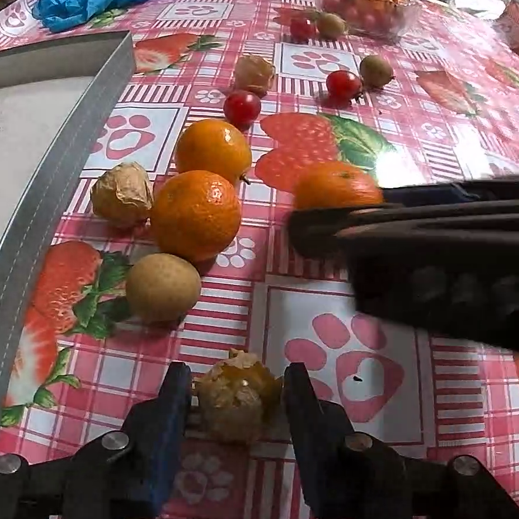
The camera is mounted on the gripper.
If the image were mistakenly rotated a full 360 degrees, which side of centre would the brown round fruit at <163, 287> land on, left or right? Left.
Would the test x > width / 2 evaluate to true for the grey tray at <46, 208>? No.
